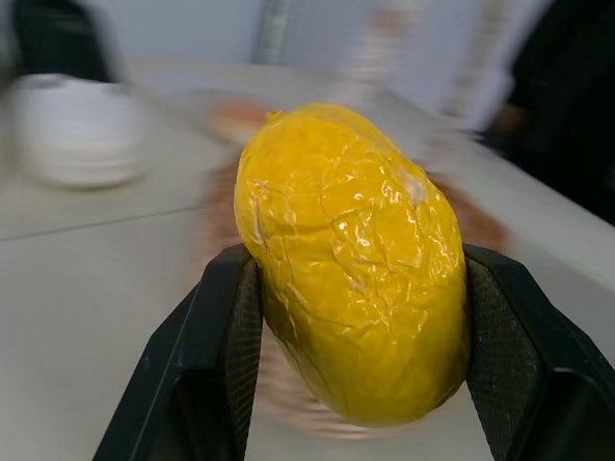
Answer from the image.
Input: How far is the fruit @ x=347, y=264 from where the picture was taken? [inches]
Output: 3.0
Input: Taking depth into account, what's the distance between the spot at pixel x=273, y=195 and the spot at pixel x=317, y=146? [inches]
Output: 0.5
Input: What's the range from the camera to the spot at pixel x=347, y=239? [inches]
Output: 3.0
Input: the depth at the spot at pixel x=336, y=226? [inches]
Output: 3.0
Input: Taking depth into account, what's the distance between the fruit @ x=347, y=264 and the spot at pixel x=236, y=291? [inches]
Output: 0.8
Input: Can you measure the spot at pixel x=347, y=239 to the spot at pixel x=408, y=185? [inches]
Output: 0.7
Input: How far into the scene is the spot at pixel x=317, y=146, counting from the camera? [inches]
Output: 3.3
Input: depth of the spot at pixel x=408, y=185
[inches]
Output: 3.3
